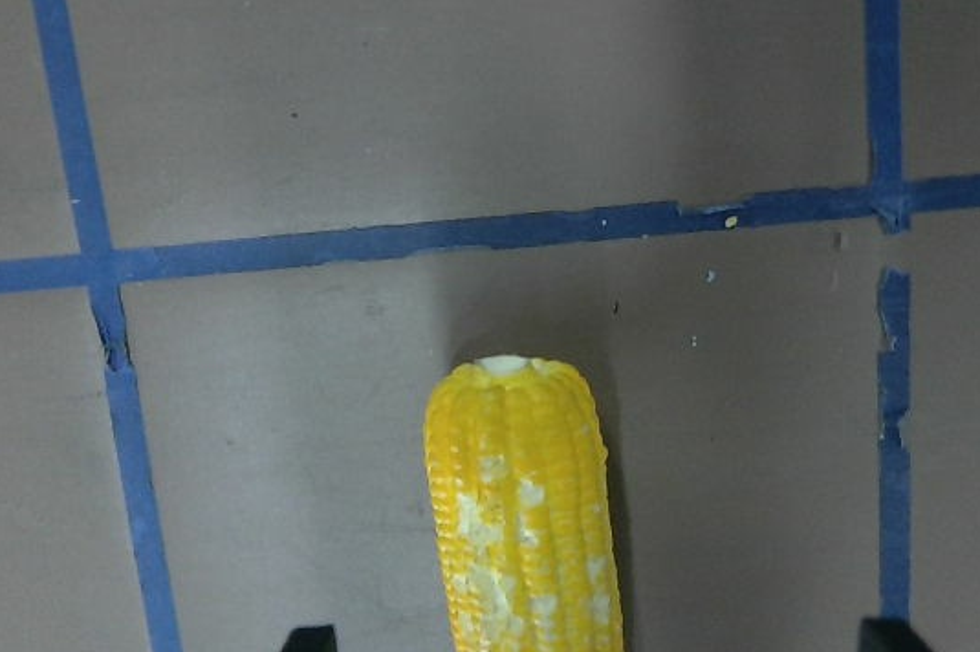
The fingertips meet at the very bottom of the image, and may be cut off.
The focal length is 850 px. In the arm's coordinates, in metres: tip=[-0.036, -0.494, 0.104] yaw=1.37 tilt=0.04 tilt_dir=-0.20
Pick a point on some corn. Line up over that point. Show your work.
Corn: at (513, 436)
Spot straight below the gripper: (574, 519)
Gap right in the image ≈ -0.016 m
Gap up in the image ≈ 0.023 m
Image right, in the arm's axes = (cos(yaw), sin(yaw)) = (cos(1.37), sin(1.37)) = (0.199, 0.980)
Image up, in the arm's axes = (-sin(yaw), cos(yaw)) = (-0.980, 0.199)
Move = gap right × image right + gap up × image up = -0.016 × (0.199, 0.980) + 0.023 × (-0.980, 0.199) = (-0.026, -0.011) m
New position = tip + move = (-0.036, -0.494) + (-0.026, -0.011) = (-0.062, -0.505) m
Length of the move = √((-0.026)² + (-0.011)²) = 0.028 m
Lined up before moving (within 0.02 m)? 0.028 ≥ 0.02, so no
